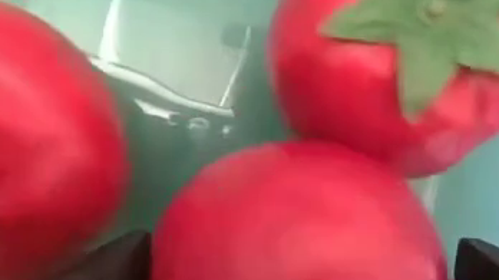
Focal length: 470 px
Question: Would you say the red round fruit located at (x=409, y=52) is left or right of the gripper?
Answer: right

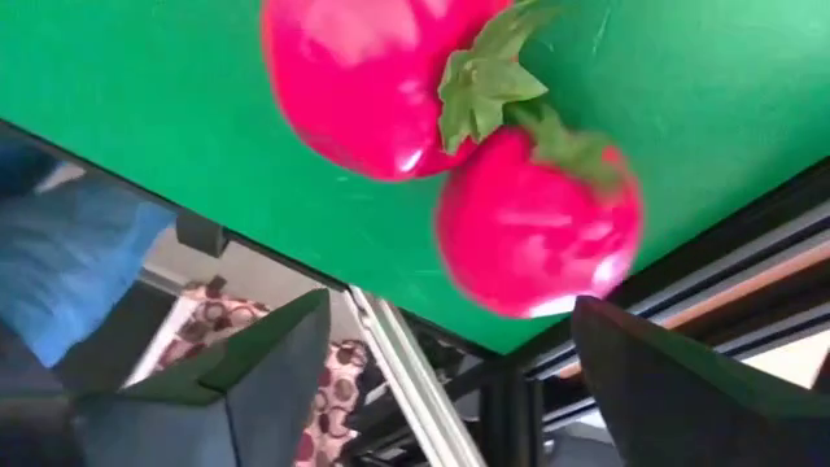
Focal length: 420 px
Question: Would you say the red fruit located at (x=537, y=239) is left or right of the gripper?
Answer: right

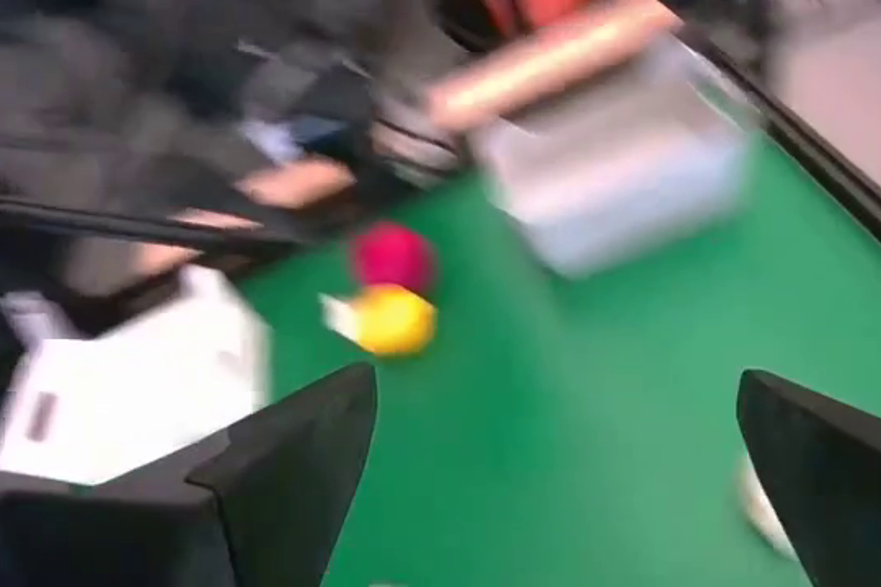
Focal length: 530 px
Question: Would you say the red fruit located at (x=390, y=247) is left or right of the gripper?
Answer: left

